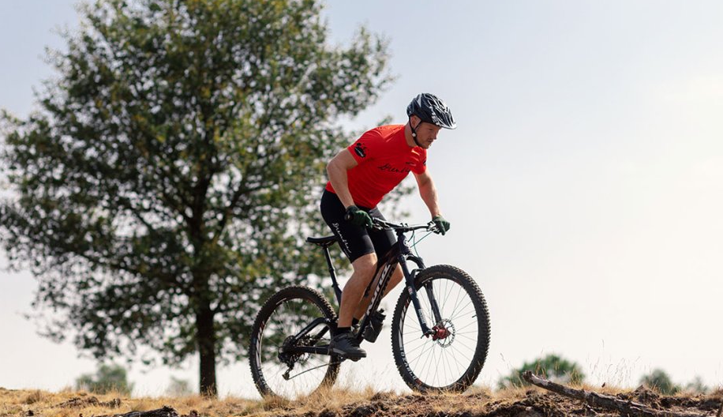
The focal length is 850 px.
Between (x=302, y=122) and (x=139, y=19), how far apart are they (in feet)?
15.8

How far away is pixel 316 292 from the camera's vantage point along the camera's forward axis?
383 inches

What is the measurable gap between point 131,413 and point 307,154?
11.2m

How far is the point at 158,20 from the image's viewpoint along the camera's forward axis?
20.7 metres

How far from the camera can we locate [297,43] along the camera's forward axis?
67.7 feet

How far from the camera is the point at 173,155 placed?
19495 mm

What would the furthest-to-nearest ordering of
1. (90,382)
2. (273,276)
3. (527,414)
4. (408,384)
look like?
(273,276)
(90,382)
(408,384)
(527,414)

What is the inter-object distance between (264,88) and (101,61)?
3879 millimetres

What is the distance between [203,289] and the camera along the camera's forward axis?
61.3ft

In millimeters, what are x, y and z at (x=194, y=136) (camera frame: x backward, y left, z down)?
(-19088, 3712, -1608)

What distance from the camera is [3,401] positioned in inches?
426

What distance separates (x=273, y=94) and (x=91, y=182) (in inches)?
181

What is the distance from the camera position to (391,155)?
8336mm

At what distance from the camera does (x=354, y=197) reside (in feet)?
28.5

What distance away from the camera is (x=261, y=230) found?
19112 millimetres

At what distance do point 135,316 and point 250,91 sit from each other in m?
5.77

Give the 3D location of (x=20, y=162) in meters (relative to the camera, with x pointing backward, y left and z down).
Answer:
(-19.84, 7.85, -1.06)

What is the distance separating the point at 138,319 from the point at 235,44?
672cm

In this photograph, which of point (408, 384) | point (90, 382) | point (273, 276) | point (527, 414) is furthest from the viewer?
point (273, 276)

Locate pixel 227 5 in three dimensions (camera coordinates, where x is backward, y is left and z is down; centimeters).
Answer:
(-2013, 314, -478)

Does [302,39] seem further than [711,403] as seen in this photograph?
Yes

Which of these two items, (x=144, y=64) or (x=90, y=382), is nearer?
(x=90, y=382)

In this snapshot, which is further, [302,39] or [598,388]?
[302,39]
